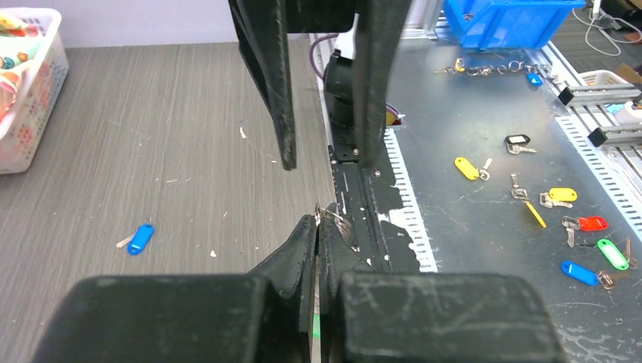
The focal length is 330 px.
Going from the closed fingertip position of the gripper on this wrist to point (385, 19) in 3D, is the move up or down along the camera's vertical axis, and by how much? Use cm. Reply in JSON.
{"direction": "up", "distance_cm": 7.8}

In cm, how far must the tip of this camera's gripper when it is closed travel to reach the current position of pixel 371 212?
37.7

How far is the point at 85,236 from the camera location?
0.48 meters

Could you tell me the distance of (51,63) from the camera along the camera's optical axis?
585mm

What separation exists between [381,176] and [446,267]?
17.5cm

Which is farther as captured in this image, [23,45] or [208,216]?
[23,45]

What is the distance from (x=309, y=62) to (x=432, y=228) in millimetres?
447

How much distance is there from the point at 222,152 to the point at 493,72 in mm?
604

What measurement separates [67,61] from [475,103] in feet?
2.75

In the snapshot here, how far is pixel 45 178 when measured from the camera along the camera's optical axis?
529 millimetres

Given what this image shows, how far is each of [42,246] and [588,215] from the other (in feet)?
2.75

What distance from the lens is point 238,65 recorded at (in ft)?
2.31

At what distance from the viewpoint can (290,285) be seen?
71mm

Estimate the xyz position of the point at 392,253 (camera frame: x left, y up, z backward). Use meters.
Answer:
(-0.105, -0.102, -0.477)

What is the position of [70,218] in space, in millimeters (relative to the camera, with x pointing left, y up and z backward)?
(381, -53, -492)

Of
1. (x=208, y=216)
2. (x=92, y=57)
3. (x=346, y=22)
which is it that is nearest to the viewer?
(x=346, y=22)

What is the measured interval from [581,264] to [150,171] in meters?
0.69

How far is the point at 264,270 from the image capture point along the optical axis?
0.276 feet

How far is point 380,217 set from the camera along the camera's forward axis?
510 mm

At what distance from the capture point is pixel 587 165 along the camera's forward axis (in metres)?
0.58

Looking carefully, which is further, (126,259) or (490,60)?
(490,60)

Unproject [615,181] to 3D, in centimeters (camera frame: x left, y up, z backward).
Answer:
(-51.6, 0.4, -56.6)

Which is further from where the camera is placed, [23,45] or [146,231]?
[23,45]

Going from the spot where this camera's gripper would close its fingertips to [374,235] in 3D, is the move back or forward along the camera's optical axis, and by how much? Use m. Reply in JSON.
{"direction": "forward", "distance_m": 0.346}

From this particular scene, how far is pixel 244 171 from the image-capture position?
552 mm

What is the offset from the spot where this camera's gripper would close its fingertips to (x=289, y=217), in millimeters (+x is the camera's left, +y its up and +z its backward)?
(46, -35, -358)

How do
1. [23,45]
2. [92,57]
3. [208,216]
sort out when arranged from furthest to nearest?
[92,57]
[23,45]
[208,216]
